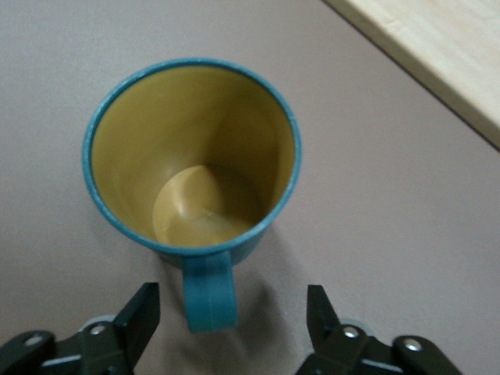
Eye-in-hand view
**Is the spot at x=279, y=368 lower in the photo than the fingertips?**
yes

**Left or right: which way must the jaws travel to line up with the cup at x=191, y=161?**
left

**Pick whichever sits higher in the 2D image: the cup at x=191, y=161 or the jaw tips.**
the cup at x=191, y=161

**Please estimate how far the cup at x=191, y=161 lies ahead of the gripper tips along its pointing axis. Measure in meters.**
0.044m

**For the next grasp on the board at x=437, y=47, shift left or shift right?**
right

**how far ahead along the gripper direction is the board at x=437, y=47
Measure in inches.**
4.3in

